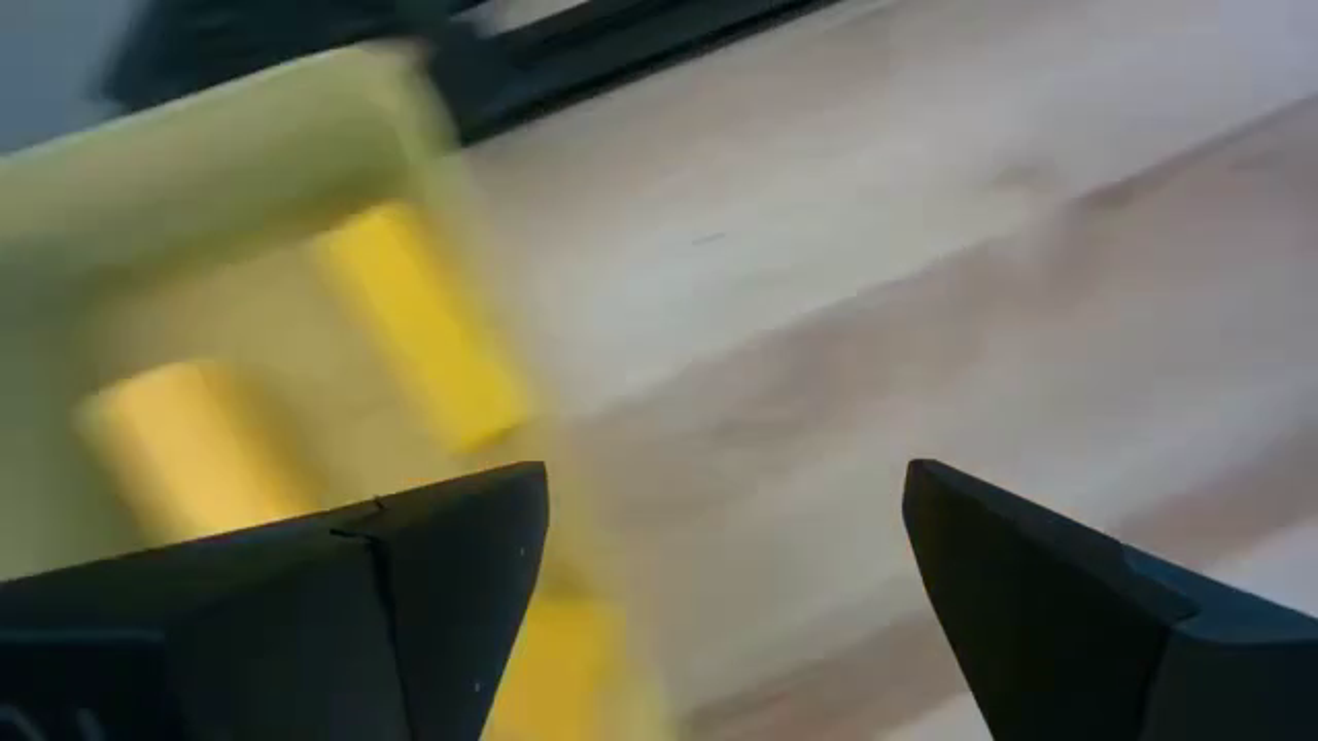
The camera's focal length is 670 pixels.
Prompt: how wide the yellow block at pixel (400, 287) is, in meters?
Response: Around 0.028 metres

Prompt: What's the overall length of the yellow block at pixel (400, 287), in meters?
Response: Around 0.075 metres

